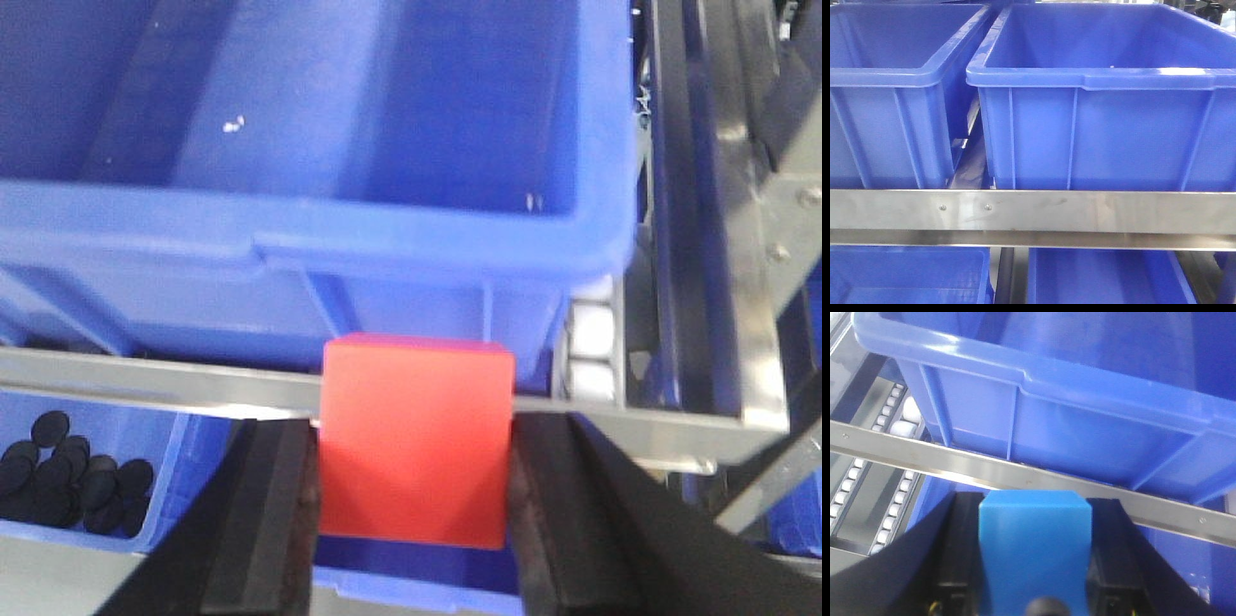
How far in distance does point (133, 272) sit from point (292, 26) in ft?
1.008

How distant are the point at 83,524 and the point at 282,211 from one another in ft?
2.684

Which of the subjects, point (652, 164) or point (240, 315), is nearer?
point (240, 315)

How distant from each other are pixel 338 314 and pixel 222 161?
8.33 inches

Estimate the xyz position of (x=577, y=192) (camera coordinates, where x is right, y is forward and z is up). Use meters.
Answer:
(0.053, 0.202, 0.029)

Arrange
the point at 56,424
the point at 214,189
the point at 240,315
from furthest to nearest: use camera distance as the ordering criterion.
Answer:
the point at 56,424 → the point at 214,189 → the point at 240,315

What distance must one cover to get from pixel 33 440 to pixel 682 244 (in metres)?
0.863

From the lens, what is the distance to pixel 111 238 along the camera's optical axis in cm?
20.7

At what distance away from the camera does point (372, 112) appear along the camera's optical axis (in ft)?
1.457

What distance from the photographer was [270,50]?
483 millimetres

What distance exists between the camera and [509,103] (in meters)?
0.437

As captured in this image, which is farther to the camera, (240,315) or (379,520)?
(240,315)

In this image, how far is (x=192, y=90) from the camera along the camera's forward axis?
1.541 ft

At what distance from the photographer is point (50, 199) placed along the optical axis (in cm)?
21.5

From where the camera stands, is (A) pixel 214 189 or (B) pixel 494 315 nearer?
(B) pixel 494 315

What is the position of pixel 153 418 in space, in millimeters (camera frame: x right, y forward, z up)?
(-351, 872, -185)

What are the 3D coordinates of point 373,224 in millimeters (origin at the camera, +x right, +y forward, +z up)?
(-11, 201, 19)

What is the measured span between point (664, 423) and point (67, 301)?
0.291 metres

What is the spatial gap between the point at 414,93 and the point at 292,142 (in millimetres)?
94

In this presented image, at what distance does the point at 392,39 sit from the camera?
1.567 ft

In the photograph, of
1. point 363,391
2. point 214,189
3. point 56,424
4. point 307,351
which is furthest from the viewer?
point 56,424

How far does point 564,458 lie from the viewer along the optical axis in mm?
98

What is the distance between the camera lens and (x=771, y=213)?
1.220ft
